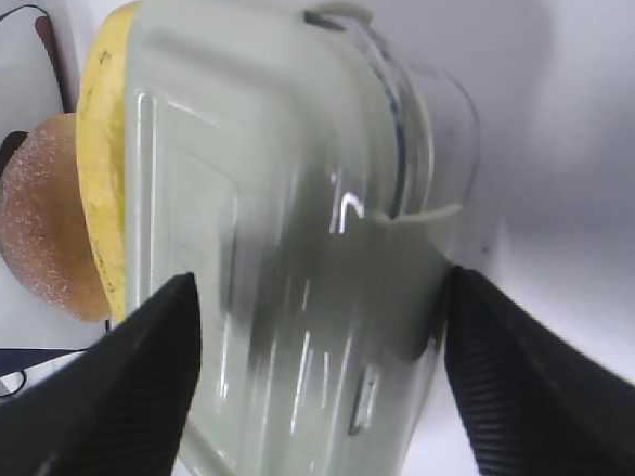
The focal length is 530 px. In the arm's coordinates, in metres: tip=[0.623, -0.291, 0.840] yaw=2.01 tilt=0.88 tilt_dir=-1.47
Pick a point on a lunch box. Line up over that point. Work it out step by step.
Lunch box: pixel (292, 248)
Where the gripper would land: (321, 307)
Offset right in the picture ≈ 0.005 m, ignoring height (the point only appears left of the landing spot because of the viewpoint)
Offset up in the picture ≈ 0.018 m
Picture right, in the arm's axes = (cos(yaw), sin(yaw)) = (cos(2.01), sin(2.01)) = (-0.425, 0.905)
Picture up, in the arm's axes = (-sin(yaw), cos(yaw)) = (-0.905, -0.425)
Move = offset right × picture right + offset up × picture up = 0.005 × (-0.425, 0.905) + 0.018 × (-0.905, -0.425) = (-0.018, -0.003) m
New position = tip + move = (0.623, -0.291) + (-0.018, -0.003) = (0.605, -0.294) m
Length of the move = √((-0.018)² + (-0.003)²) = 0.018 m
Lined up already (within 0.02 m)? 0.018 < 0.02, so yes
